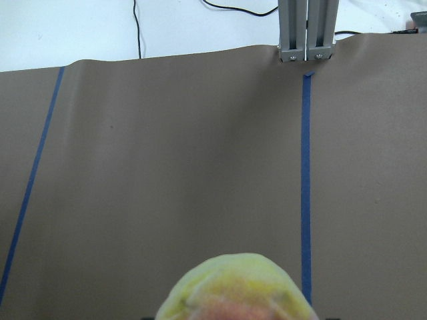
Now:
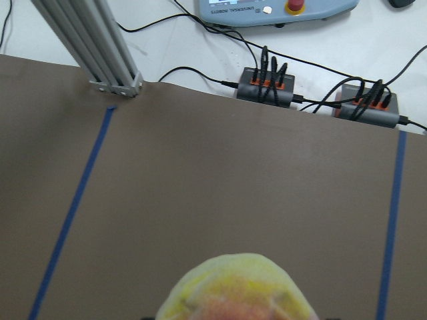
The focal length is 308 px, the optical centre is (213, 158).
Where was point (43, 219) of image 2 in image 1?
[278, 202]
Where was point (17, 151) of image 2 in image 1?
[222, 141]
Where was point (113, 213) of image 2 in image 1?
[355, 179]
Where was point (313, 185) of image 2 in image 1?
out of view
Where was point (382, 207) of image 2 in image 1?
out of view
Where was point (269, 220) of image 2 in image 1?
out of view
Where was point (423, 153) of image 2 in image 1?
out of view
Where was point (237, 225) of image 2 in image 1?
out of view
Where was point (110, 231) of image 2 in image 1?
[361, 199]
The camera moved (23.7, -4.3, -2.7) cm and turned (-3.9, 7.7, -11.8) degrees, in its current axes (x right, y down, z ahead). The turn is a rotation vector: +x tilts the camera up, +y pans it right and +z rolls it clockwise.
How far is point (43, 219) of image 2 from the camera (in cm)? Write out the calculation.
Match in image 1: (278, 202)
Lens distortion: small
Corrected for the turn = (278, 202) rotated by (3.9, -7.7, 11.8) degrees = (228, 188)
Shift in x = 228 - 43 = 185 px
Pixels from centre = 228 - 213 = 15 px
Depth = (focal length * move right - pixels from centre * move ahead) / shift = (308 * 23.7 - 15 * (-2.7)) / 185 = (7299.6 - (-40.5)) / 185 = 7340.1 / 185 = 39.7 cm
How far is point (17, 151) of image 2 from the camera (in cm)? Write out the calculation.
Match in image 1: (222, 141)
Lens distortion: small
Corrected for the turn = (222, 141) rotated by (3.9, -7.7, 11.8) degrees = (186, 118)
Shift in x = 186 - 17 = 169 px
Pixels from centre = 186 - 213 = -27 px
Depth = (focal length * move right - pixels from centre * move ahead) / shift = (308 * 23.7 - (-27) * (-2.7)) / 169 = (7299.6 - 72.9) / 169 = 7226.7 / 169 = 42.8 cm
